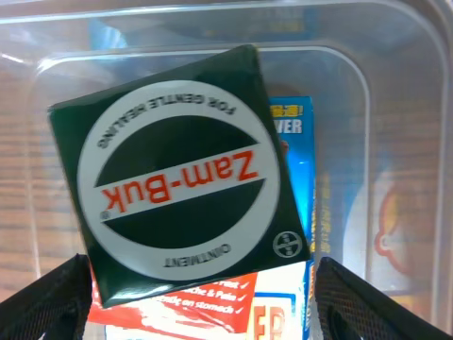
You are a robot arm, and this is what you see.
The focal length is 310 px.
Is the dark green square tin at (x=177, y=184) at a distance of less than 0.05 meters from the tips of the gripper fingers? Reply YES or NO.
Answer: YES
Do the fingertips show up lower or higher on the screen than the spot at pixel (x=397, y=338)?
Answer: higher
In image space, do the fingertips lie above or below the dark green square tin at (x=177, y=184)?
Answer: below
